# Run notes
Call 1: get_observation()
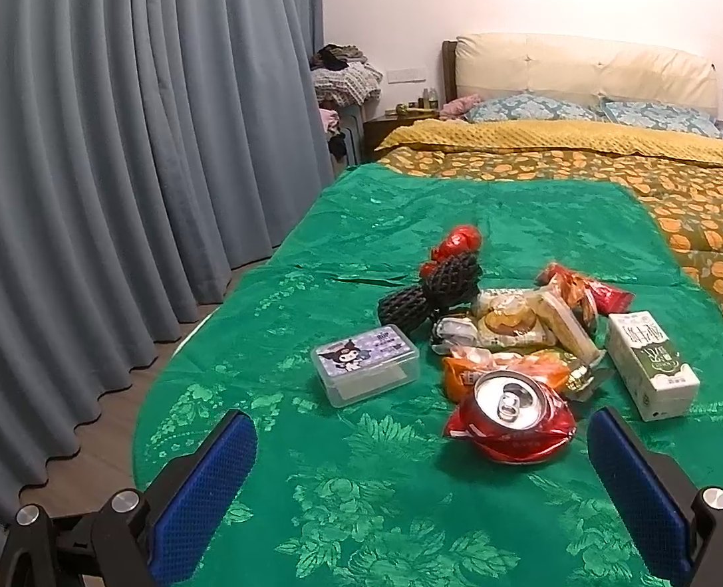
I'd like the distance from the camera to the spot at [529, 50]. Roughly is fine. roughly 1922 millimeters
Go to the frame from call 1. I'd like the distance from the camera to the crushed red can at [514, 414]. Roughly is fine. roughly 252 millimeters
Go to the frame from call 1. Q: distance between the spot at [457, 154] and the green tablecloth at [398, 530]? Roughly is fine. roughly 1146 millimeters
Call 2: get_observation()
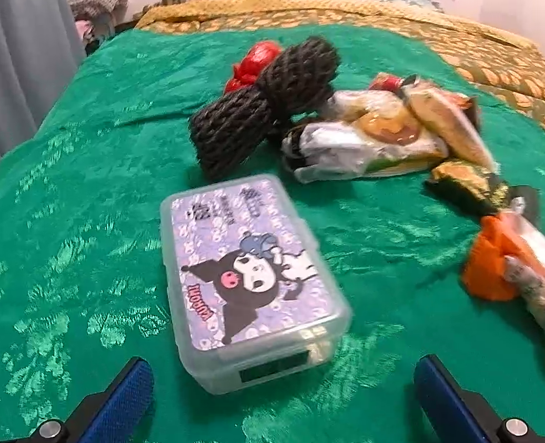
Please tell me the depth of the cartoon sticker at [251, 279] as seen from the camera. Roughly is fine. roughly 113 millimeters
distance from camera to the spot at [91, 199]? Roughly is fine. roughly 212 millimeters
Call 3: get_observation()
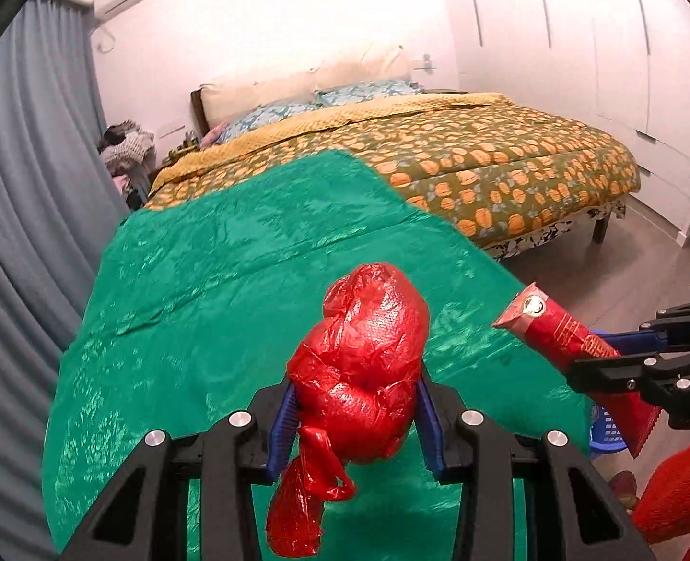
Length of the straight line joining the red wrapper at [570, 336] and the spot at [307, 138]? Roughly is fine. roughly 1048 millimeters
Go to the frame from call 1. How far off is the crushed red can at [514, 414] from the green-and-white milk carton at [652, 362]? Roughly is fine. roughly 144 millimeters
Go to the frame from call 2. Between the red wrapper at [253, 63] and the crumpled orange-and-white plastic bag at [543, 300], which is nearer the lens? the crumpled orange-and-white plastic bag
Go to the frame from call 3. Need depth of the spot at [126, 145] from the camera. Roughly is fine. roughly 1544 millimeters
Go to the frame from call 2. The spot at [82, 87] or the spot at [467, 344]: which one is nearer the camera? the spot at [467, 344]
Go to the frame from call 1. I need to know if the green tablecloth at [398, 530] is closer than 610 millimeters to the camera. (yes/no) yes
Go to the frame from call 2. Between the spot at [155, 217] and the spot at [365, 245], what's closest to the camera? the spot at [365, 245]
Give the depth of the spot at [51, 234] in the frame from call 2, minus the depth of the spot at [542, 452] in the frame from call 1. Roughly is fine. -68 millimeters
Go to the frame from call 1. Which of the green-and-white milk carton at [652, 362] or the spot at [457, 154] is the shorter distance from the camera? the green-and-white milk carton at [652, 362]
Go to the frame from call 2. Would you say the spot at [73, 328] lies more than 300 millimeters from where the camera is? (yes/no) no
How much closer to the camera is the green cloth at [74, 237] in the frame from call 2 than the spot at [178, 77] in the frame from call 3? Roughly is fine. 1480 millimeters
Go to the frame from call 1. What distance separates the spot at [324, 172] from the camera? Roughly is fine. roughly 2146 millimeters
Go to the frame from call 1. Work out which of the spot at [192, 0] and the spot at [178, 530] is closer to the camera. the spot at [178, 530]
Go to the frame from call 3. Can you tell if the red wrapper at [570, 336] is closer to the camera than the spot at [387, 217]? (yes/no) yes
